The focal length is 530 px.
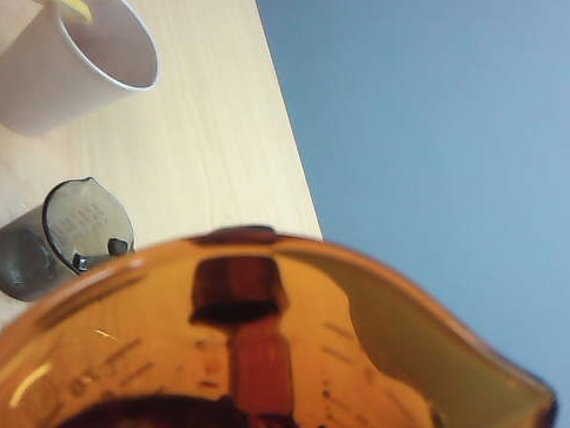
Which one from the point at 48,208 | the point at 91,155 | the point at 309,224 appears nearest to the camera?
the point at 48,208

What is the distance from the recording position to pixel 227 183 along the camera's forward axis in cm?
55.8

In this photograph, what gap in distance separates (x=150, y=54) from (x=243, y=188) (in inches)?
9.01

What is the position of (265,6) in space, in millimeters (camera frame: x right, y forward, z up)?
(-28, 800, 308)

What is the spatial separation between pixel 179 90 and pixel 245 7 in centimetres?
26.8

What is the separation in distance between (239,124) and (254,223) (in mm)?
126

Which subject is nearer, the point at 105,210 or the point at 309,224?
the point at 105,210

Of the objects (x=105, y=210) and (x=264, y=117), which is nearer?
(x=105, y=210)

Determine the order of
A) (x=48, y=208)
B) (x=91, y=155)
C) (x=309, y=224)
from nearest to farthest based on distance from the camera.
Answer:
1. (x=48, y=208)
2. (x=91, y=155)
3. (x=309, y=224)

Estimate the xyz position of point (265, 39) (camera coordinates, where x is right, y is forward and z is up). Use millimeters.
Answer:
(-28, 774, 251)

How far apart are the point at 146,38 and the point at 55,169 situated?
0.11 m

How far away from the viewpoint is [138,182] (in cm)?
45.0

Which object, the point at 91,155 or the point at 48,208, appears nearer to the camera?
the point at 48,208

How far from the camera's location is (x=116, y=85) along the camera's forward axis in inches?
12.78

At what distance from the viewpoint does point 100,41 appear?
37.7 cm

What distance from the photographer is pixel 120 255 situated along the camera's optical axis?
34.7cm

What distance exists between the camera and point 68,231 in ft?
1.13

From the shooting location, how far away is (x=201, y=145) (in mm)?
544

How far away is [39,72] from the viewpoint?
0.33 m

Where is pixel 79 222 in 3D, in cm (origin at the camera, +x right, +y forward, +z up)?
(-12.6, 34.0, -0.5)

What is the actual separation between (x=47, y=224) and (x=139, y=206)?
15.4 cm

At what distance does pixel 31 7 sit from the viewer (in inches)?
16.59

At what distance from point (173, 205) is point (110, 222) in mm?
138
